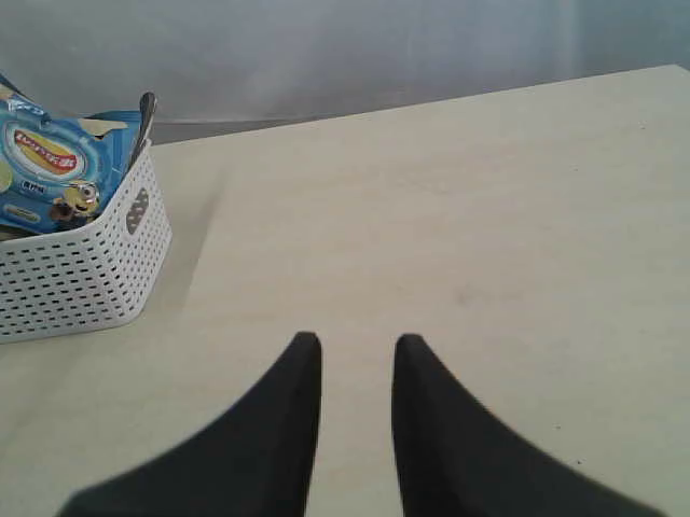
Along the hand's own axes, what displacement gets it to the steel handle, in centimeters? Round it. left by 16 centimetres; up by 1 centimetre; forward by 35 centimetres
What's the lateral misalignment of the basket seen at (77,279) relative to the jaws, in centimeters? Round it. left by 18 centimetres
Guess how far the basket is from the lens. Give it in centimeters. Round it. 37 centimetres
